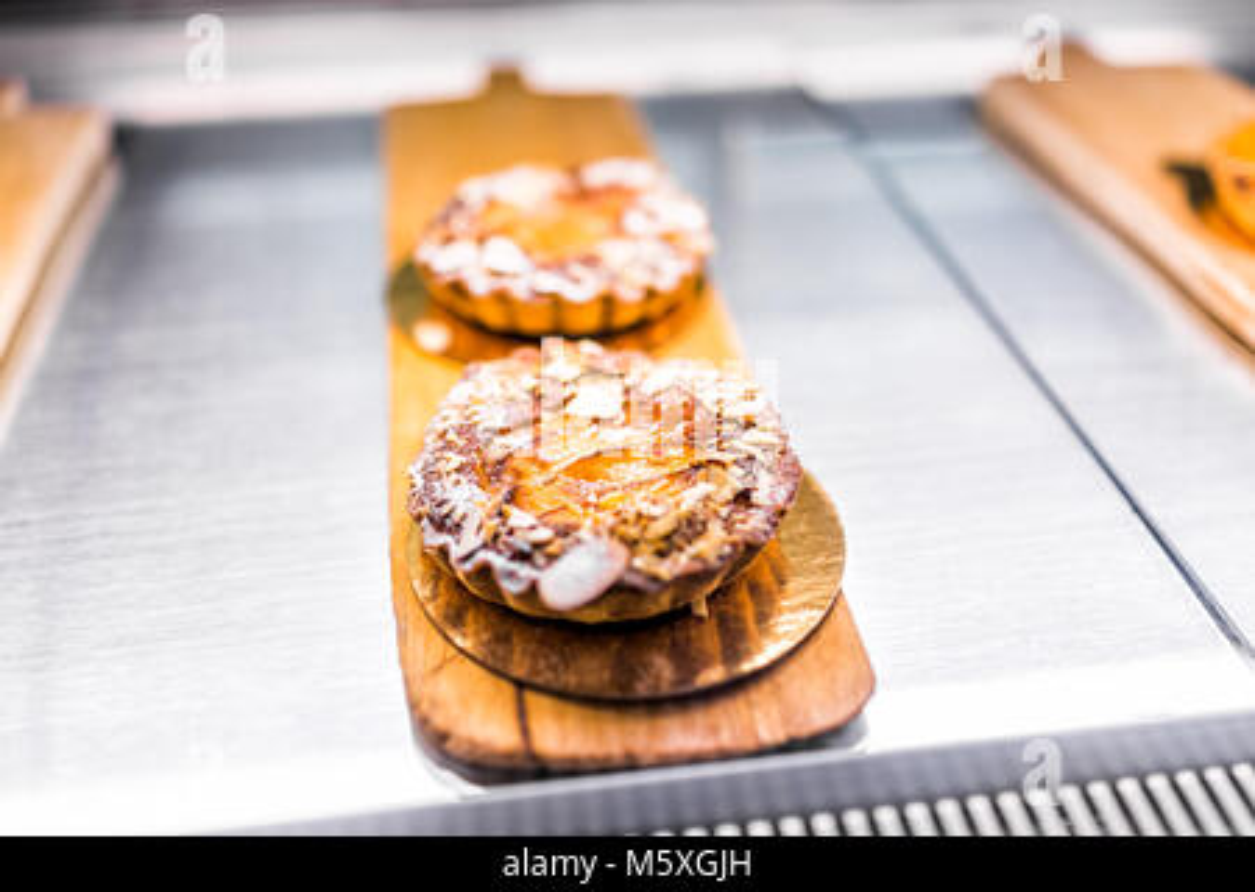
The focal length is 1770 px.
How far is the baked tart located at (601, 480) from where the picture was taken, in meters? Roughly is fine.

0.50 meters

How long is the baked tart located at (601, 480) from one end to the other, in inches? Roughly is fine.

4 inches

